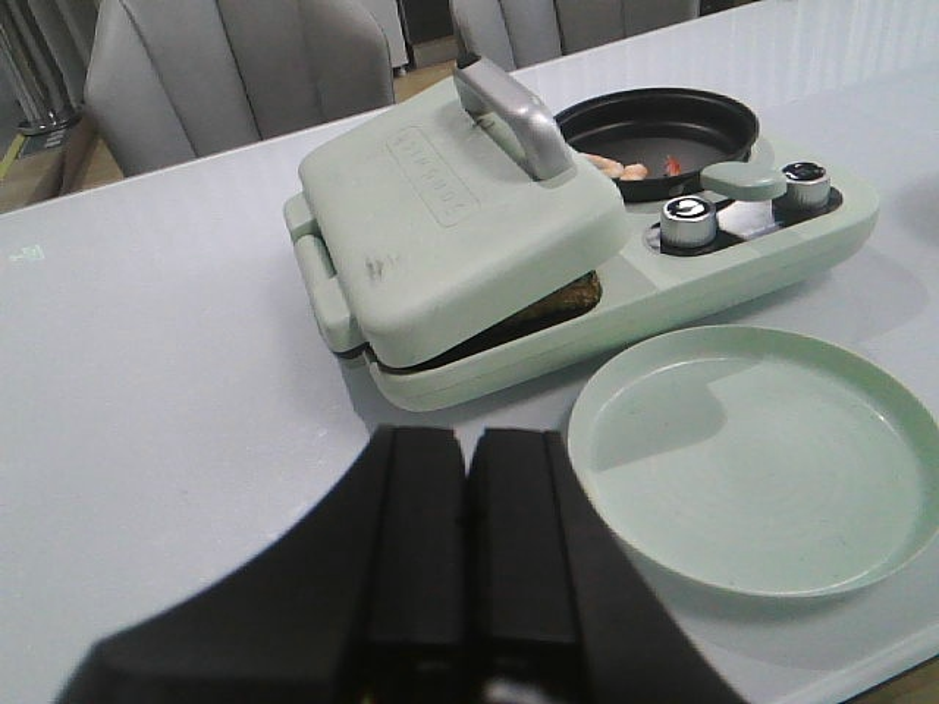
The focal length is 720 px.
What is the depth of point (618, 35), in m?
1.39
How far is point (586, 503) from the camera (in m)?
0.10
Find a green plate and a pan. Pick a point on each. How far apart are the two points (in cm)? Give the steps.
Green plate: pixel (765, 462), depth: about 38.3 cm
Pan: pixel (680, 131), depth: about 59.8 cm
Offset across the image: about 23.2 cm
Depth offset = 59.8 - 38.3 = 21.5 cm
Distance = sqrt(offset across the image^2 + depth offset^2) = sqrt(23.2^2 + 21.5^2) = 31.6 cm
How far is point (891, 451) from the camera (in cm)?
37.5
